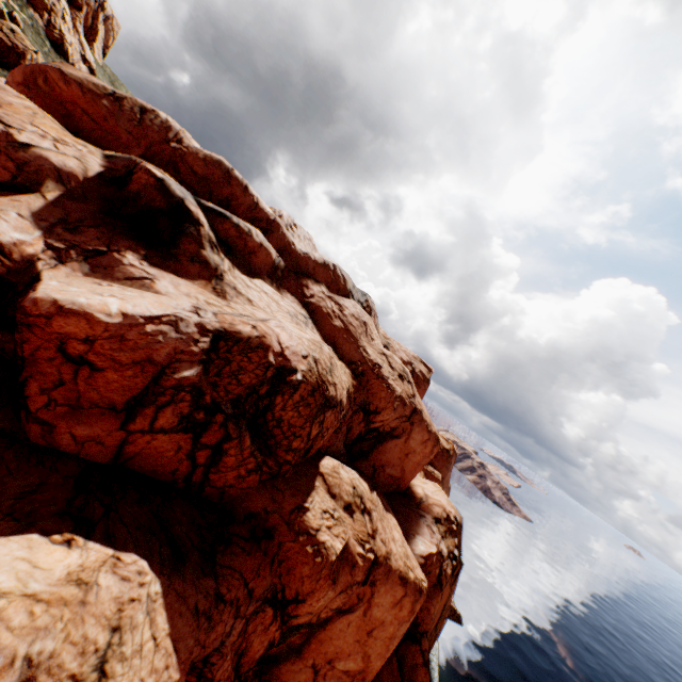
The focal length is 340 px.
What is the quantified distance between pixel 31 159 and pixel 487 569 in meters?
91.5

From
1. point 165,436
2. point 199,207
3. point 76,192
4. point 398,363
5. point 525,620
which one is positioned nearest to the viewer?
point 165,436

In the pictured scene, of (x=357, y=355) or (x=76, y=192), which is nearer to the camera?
(x=76, y=192)

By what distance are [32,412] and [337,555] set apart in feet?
52.7

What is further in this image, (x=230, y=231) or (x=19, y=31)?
(x=19, y=31)

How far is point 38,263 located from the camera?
1525 cm

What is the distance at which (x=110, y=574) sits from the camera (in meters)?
10.6

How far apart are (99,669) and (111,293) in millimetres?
13306

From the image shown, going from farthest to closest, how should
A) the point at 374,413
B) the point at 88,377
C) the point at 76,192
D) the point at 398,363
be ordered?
the point at 398,363 → the point at 374,413 → the point at 76,192 → the point at 88,377

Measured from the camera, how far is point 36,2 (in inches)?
2233

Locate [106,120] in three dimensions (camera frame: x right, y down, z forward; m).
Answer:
(-17.05, -15.97, 24.75)

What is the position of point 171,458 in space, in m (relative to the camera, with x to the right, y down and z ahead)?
(-7.83, 5.43, 15.71)

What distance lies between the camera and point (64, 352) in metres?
13.4

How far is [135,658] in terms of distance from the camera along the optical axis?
10.1 meters

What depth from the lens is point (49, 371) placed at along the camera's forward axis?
13.6 metres

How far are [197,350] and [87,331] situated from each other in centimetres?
431

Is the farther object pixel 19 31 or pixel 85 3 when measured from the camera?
pixel 85 3

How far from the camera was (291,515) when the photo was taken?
62.1 ft

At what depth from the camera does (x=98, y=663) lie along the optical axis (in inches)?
367

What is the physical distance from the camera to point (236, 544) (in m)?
16.7

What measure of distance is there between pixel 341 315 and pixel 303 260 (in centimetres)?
633

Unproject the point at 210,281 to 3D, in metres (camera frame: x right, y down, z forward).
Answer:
(-8.15, -3.69, 21.28)

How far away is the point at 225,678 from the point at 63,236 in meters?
22.0
